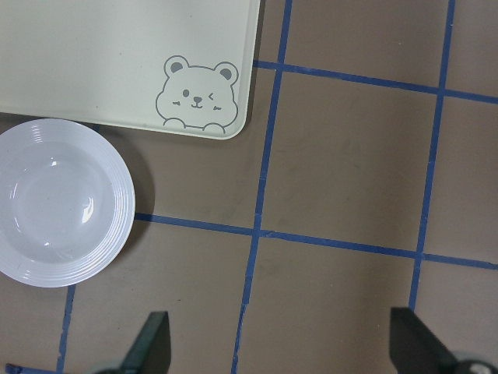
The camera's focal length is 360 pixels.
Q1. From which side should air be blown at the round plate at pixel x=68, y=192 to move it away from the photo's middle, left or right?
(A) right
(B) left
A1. A

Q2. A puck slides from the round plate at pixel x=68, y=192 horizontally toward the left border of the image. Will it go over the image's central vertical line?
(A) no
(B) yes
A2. A

